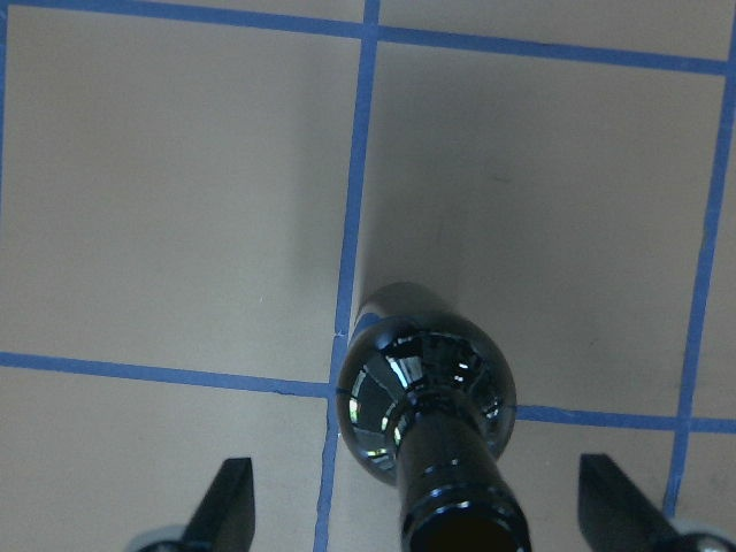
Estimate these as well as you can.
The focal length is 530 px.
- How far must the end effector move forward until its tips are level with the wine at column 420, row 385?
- Something like 1.2 inches.
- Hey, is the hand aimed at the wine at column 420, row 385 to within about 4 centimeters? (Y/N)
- Y
